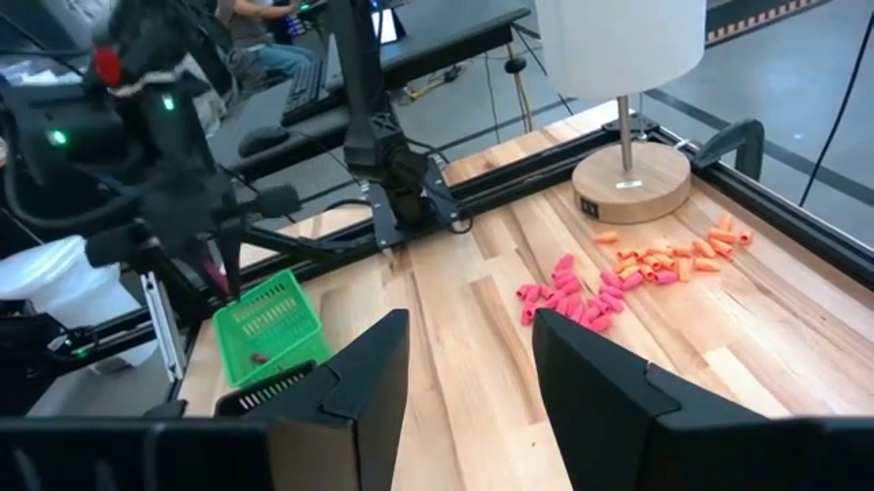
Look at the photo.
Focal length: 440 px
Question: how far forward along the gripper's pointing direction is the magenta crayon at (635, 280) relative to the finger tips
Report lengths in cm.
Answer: 32.9 centimetres.

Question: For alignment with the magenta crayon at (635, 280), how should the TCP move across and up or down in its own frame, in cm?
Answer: Right 20.3 centimetres / down 13.9 centimetres.

